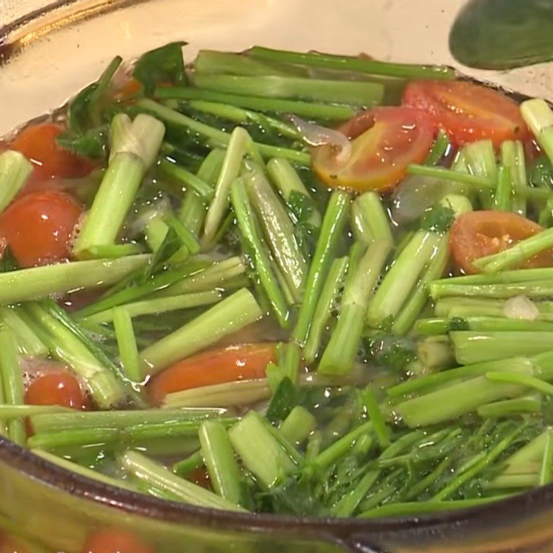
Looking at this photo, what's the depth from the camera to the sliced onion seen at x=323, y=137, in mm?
448
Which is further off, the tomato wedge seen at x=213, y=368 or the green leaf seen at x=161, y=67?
green leaf
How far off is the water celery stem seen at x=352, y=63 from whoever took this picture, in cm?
47.3
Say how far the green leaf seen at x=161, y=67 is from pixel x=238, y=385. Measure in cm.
13.9
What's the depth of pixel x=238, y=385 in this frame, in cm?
37.6
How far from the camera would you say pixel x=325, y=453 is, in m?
0.355
